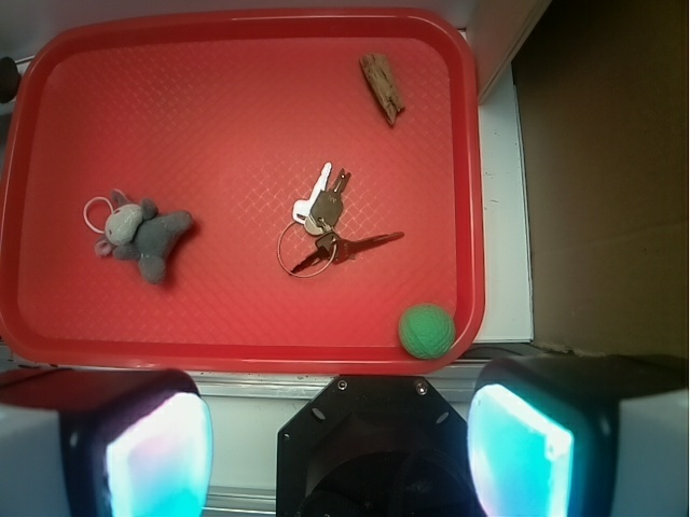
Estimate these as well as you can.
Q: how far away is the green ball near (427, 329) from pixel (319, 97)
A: About 222 mm.
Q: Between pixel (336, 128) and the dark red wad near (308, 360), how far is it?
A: This photo doesn't show any dark red wad.
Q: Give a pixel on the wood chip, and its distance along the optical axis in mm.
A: (381, 87), 306 mm
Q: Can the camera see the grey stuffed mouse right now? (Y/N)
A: Y.
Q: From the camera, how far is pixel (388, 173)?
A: Looks like 310 mm.
